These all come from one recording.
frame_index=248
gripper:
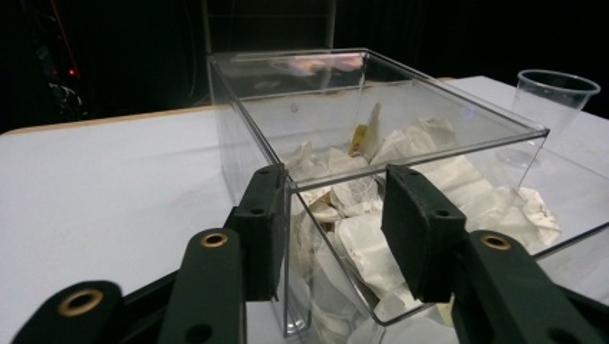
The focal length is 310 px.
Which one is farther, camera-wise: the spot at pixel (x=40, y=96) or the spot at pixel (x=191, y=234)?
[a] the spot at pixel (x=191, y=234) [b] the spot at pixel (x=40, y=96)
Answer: [b] the spot at pixel (x=40, y=96)
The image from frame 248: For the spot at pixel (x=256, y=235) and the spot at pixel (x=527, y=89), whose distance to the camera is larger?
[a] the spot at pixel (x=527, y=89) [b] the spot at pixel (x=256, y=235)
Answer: [a] the spot at pixel (x=527, y=89)
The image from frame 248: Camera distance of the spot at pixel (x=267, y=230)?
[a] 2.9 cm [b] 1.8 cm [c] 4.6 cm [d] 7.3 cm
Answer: [d] 7.3 cm
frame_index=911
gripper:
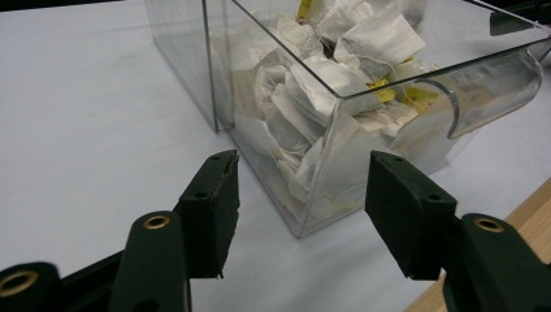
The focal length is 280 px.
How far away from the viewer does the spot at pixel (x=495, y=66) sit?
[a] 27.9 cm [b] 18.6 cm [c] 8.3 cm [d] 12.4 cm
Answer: [d] 12.4 cm
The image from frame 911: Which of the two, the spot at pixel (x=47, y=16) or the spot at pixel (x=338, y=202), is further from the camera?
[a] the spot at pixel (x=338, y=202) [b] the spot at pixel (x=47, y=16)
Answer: [b] the spot at pixel (x=47, y=16)
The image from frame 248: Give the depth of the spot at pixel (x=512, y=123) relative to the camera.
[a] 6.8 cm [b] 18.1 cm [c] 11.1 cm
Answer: [b] 18.1 cm
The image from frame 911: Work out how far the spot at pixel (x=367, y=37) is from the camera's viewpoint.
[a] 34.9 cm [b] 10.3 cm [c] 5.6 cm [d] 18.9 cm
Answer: [d] 18.9 cm
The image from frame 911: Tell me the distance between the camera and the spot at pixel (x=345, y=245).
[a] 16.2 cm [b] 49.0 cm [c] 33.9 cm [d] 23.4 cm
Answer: [a] 16.2 cm
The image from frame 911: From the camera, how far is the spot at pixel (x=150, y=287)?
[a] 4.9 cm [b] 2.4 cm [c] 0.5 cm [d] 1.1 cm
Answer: [a] 4.9 cm
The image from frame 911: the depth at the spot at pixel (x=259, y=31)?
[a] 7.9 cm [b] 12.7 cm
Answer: [b] 12.7 cm
